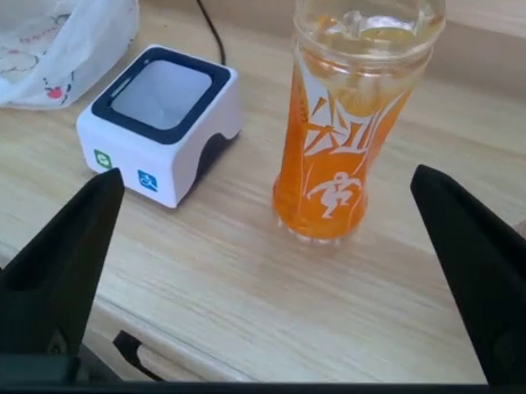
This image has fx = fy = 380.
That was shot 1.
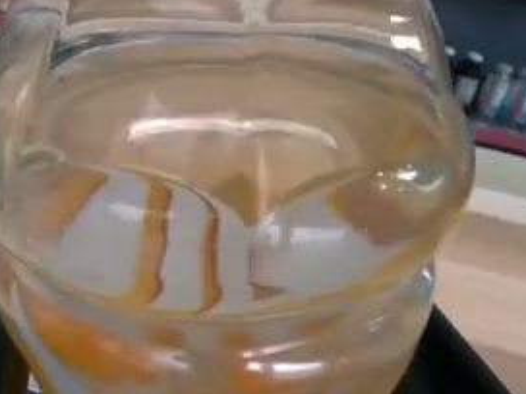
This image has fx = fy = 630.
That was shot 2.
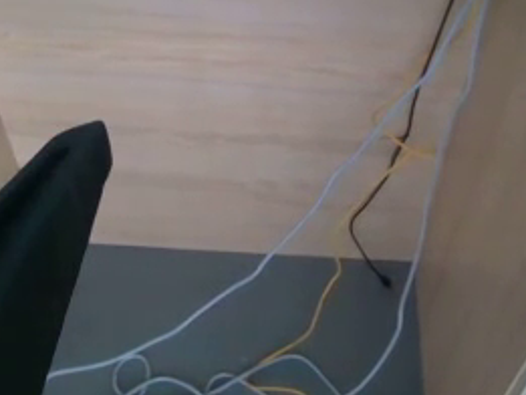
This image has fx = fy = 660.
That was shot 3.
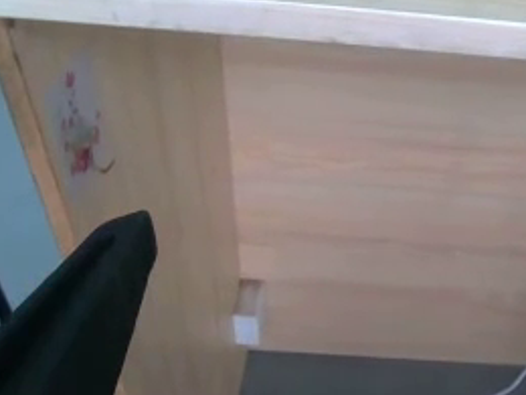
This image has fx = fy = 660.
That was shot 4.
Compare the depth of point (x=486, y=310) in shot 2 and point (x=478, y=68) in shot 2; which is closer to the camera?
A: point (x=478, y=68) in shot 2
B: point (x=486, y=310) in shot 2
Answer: B
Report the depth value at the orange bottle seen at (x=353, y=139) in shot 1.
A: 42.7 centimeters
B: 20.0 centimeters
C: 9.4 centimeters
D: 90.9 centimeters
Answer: B
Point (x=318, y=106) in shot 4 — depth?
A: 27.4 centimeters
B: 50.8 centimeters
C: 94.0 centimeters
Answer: C
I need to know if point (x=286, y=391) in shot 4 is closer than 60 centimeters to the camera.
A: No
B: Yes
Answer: A
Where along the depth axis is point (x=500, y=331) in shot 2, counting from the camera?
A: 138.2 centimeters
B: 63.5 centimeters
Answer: B
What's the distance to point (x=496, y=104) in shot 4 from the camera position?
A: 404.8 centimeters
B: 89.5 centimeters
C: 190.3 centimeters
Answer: B
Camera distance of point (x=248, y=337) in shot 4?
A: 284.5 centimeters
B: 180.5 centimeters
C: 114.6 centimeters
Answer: C
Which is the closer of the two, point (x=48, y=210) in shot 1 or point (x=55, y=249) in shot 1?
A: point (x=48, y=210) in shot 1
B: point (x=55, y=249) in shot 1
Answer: B
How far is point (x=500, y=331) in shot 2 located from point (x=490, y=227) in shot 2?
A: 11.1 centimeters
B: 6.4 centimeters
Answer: A
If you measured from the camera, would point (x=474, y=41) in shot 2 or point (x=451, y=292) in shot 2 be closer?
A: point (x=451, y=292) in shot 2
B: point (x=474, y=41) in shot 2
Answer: A
